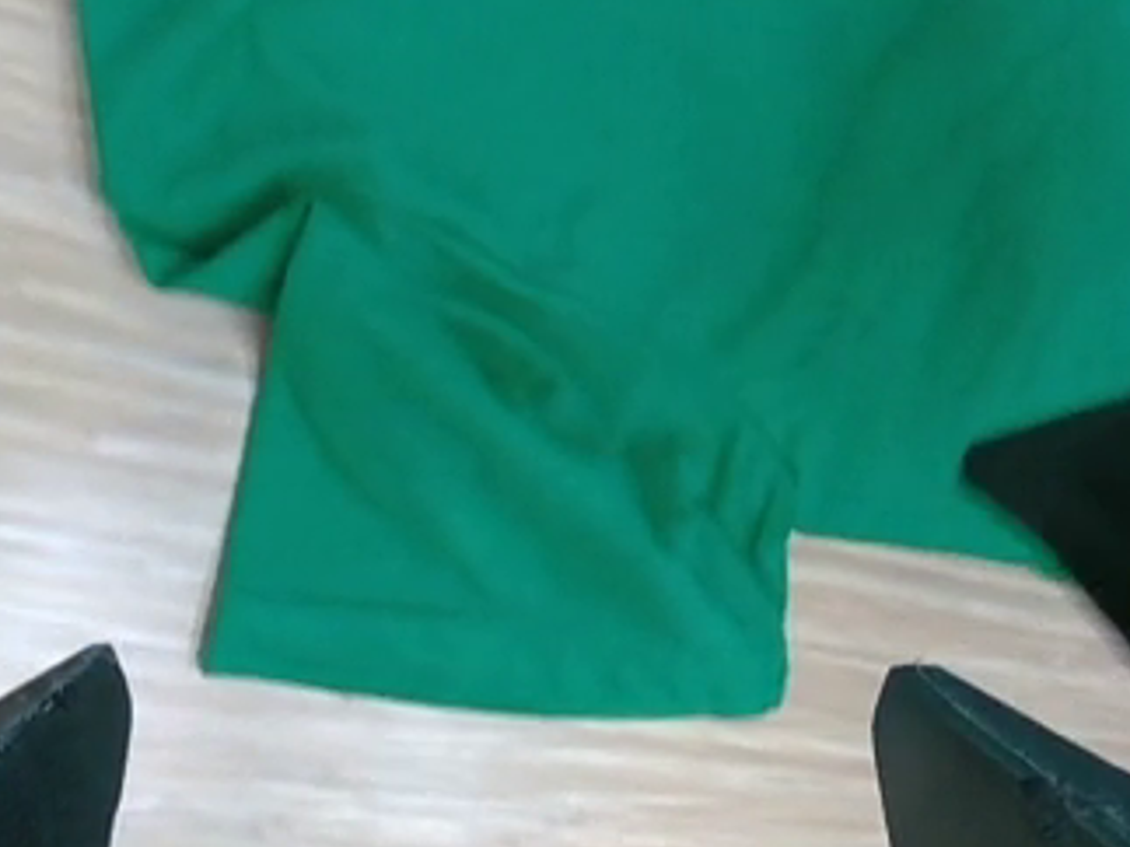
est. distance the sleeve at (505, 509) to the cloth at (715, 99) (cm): 11.9
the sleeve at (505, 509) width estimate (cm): 10.5
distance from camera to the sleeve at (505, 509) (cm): 35.3
